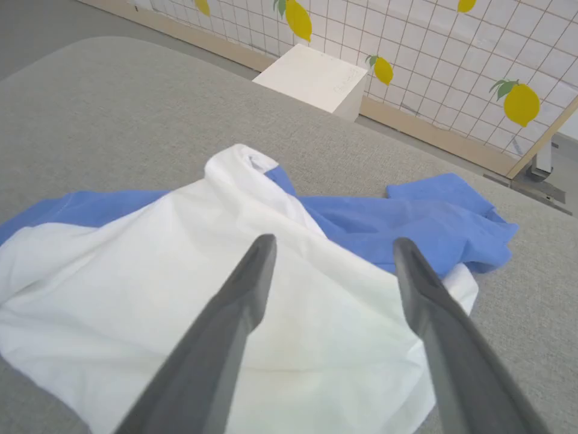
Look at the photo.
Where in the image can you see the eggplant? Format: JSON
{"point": null}
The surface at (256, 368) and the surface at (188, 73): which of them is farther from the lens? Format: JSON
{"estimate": "surface at (188, 73)"}
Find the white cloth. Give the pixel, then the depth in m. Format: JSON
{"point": [177, 290], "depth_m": 0.181}
